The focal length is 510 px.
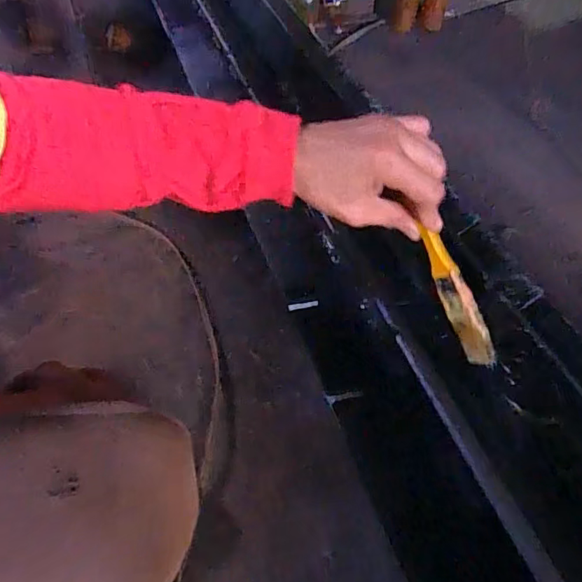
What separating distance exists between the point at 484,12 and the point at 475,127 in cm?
61.3

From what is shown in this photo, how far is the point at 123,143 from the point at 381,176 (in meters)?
0.180

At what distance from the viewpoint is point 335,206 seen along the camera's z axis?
36.6cm

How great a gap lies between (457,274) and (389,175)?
9.7 centimetres

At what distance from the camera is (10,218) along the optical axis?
0.838 m

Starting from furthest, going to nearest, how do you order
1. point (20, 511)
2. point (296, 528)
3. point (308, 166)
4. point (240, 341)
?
point (240, 341)
point (296, 528)
point (308, 166)
point (20, 511)

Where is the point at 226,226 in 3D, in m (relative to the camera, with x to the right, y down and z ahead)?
(-0.104, -0.109, 0.847)

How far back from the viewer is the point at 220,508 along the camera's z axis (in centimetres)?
61.1

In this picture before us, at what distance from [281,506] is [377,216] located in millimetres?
391

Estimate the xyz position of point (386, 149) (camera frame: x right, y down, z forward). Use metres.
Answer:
(0.065, -0.095, 0.331)

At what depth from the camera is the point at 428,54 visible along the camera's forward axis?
137.4 cm

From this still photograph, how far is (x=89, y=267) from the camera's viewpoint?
32.93 inches

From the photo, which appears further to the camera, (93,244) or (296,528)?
(93,244)

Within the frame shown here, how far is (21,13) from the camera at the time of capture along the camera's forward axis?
0.998 m

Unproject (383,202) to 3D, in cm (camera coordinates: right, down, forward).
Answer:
(6.9, -6.5, 36.7)

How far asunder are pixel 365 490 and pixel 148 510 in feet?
1.450

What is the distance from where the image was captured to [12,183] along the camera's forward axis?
0.363 m

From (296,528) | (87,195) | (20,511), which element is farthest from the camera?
(296,528)

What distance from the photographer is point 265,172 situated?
1.158ft

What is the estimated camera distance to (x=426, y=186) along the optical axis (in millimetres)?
341

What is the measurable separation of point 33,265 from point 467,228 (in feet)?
2.182

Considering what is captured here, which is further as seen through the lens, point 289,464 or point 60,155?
point 289,464

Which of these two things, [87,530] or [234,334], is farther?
[234,334]
